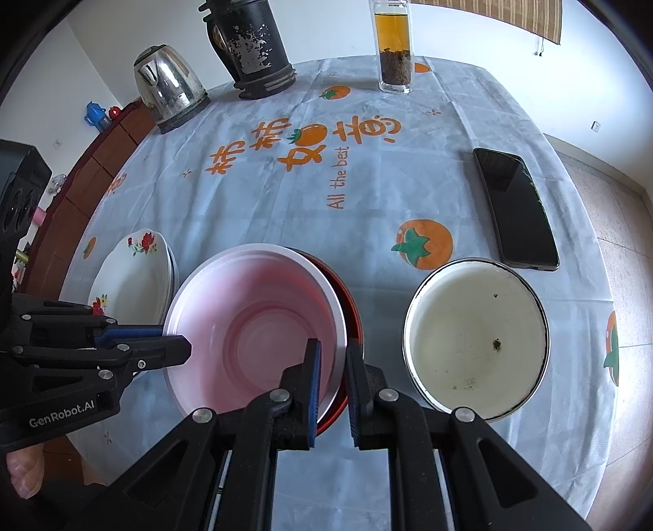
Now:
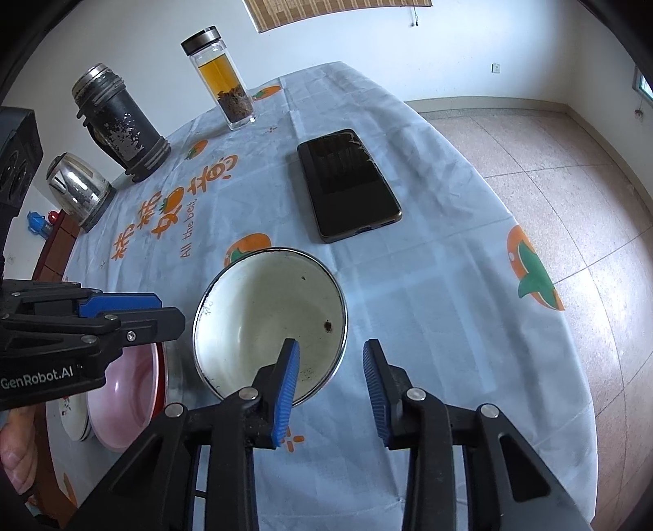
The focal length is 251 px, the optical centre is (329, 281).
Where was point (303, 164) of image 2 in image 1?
[482, 172]
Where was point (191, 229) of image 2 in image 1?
[343, 179]
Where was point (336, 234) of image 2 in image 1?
[514, 261]
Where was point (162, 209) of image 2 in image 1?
[293, 139]
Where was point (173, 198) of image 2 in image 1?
[310, 133]
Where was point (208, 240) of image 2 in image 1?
[373, 203]
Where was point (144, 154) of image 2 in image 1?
[269, 73]
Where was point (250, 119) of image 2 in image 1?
[404, 88]
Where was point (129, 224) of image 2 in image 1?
[237, 140]
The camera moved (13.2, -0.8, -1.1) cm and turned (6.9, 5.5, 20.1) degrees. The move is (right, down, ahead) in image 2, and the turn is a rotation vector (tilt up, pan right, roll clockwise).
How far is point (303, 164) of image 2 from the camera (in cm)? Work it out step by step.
In image 1: (482, 172)
Lens distortion: too large to triangulate
Depth ≈ 26.6 cm
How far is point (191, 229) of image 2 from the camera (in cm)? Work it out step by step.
In image 1: (343, 179)
Lens distortion: too large to triangulate
Depth ≈ 28.0 cm
